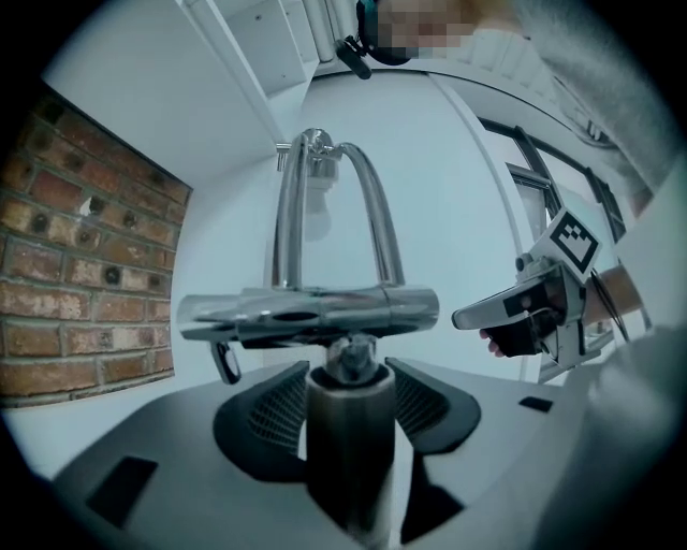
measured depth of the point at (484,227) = 478 millimetres.
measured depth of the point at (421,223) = 511 millimetres.
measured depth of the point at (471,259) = 471 millimetres.
